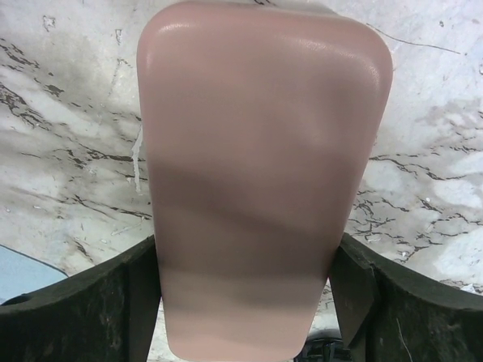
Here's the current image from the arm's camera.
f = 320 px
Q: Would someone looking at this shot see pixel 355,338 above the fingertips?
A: no
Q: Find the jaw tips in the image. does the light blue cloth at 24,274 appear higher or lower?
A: lower
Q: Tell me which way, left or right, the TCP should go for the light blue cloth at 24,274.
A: left
